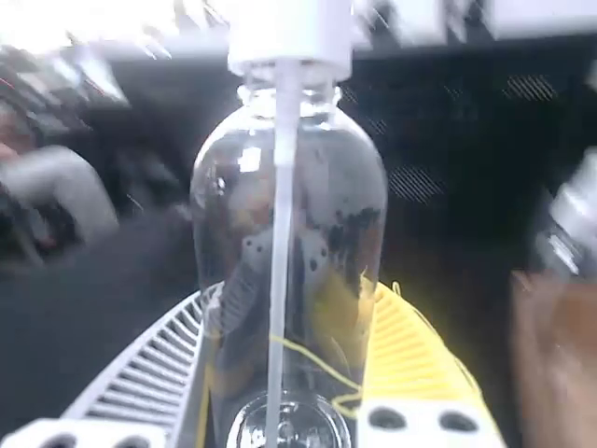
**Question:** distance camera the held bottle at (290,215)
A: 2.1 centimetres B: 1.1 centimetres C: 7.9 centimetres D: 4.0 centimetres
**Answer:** C

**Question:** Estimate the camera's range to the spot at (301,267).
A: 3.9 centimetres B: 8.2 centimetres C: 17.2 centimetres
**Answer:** B

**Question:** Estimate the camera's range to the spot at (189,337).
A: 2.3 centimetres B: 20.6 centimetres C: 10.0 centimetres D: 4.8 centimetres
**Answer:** C

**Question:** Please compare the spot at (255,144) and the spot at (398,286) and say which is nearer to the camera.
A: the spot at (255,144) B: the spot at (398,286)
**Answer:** A

